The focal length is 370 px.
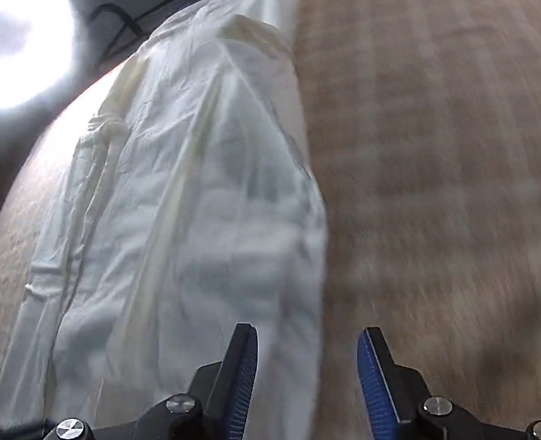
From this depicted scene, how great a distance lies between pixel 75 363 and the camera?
0.24 m

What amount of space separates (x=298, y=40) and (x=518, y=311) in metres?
0.29

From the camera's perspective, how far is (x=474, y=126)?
184mm

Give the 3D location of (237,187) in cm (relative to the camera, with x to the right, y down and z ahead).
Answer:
(-2.2, -2.1, 23.9)

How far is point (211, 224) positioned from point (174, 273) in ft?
0.13

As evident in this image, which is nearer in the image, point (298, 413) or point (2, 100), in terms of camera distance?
point (298, 413)

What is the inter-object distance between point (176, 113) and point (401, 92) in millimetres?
214

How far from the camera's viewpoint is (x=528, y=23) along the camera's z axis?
0.20 m

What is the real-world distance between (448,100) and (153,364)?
242 mm

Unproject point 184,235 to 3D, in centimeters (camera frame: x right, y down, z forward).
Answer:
(-5.6, 1.0, 23.7)

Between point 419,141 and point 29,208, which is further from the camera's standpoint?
point 29,208

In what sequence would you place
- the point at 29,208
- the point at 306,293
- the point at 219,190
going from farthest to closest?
the point at 29,208, the point at 219,190, the point at 306,293

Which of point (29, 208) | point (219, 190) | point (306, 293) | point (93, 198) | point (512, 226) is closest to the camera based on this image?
point (512, 226)

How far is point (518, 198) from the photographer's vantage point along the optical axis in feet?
0.49

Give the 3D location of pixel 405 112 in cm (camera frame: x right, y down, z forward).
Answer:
(8.2, -6.7, 21.2)

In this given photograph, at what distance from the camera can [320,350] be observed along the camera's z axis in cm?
16.2

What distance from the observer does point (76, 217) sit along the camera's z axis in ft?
1.07

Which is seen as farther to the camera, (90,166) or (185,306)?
(90,166)

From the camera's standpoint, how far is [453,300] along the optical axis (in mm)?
144

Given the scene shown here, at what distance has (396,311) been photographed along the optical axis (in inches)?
6.09

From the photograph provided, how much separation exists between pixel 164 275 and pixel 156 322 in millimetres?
31

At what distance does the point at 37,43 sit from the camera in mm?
581

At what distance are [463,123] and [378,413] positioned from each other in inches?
6.74
